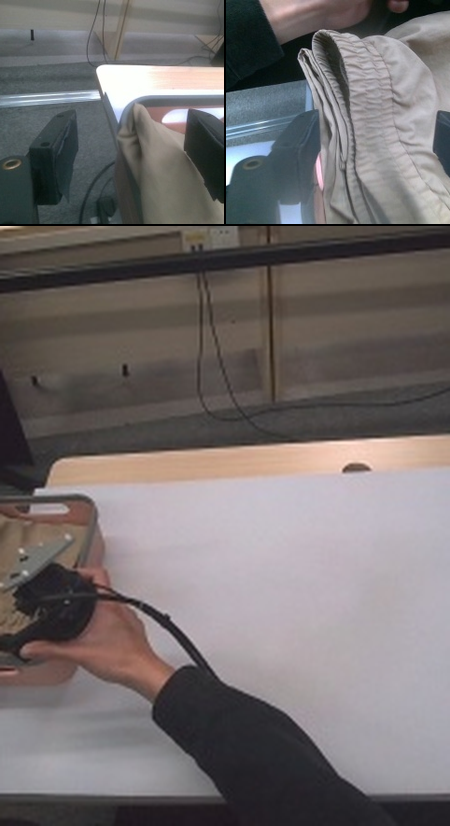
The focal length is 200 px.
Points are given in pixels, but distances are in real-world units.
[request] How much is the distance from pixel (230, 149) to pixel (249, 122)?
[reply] Around 1040 mm
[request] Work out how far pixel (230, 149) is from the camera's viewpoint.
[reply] Around 239 mm
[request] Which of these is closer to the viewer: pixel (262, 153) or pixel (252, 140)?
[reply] Pixel (262, 153)
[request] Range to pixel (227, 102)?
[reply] Around 1357 mm
